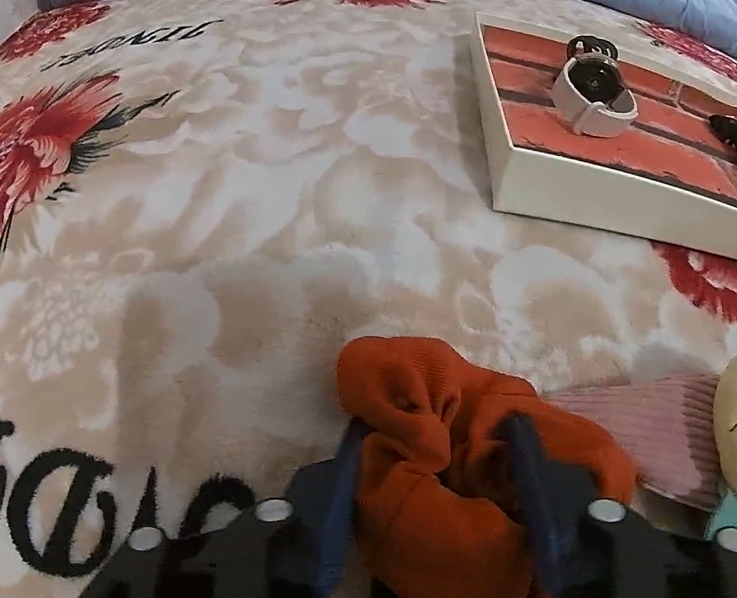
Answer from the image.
Q1. Which one is deeper in the image, the fluffy flower-print blanket at [224, 189] or the orange ribbed scrunchie at [474, 508]?
A1. fluffy flower-print blanket

Q2. Which one is deeper in the image, the spot at pixel [170, 160] or the spot at pixel [118, 533]?
A2. spot at pixel [170, 160]

Q3. Which one is deeper in the image, the spot at pixel [454, 47] or the spot at pixel [91, 240]?
A3. spot at pixel [454, 47]

Q4. Which one is deeper in the image, the spot at pixel [509, 360] or the spot at pixel [510, 557]?
A4. spot at pixel [509, 360]

